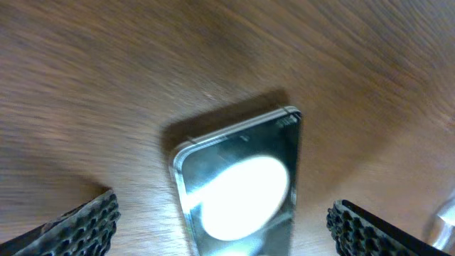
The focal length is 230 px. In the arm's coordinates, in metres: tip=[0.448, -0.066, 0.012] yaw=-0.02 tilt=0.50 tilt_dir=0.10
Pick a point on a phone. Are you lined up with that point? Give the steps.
Phone: at (232, 166)
Spot straight below the gripper: (205, 182)
Gap right in the image ≈ 0.016 m
Gap up in the image ≈ 0.005 m
Image right, in the arm's axes = (cos(yaw), sin(yaw)) = (cos(-0.02), sin(-0.02)) = (1.000, -0.020)
Image up, in the arm's axes = (-sin(yaw), cos(yaw)) = (0.020, 1.000)
Move = gap right × image right + gap up × image up = 0.016 × (1.000, -0.020) + 0.005 × (0.020, 1.000) = (0.016, 0.005) m
Target = tip + move = (0.448, -0.066) + (0.016, 0.005) = (0.464, -0.061) m
Length of the move = √(0.016² + 0.005²) = 0.017 m
Lined up (within 0.02 m)? 0.017 < 0.02, so yes
